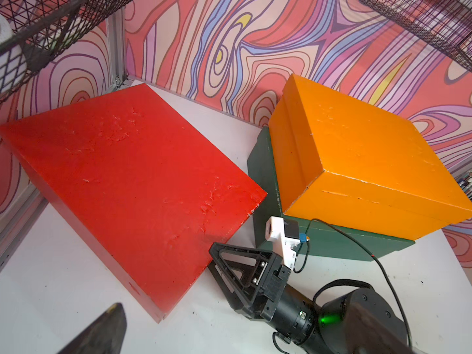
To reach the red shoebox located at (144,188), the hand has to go left.
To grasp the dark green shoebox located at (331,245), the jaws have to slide right.
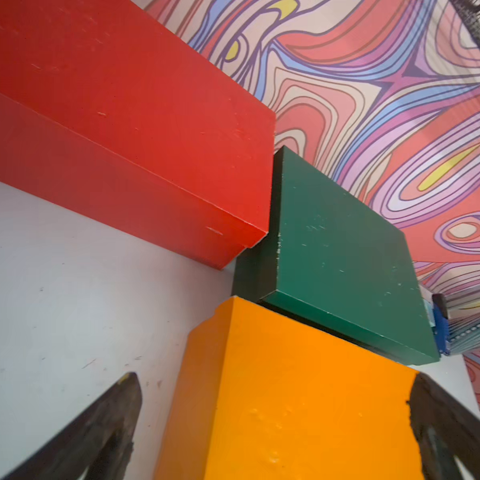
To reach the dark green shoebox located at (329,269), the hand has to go right.
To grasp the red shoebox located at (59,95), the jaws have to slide left.
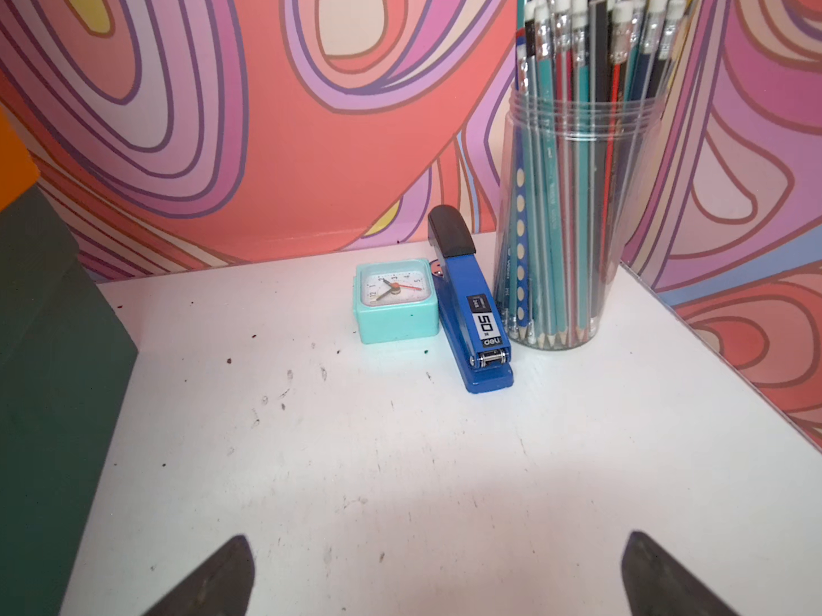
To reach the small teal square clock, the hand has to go left.
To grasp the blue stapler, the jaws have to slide right.
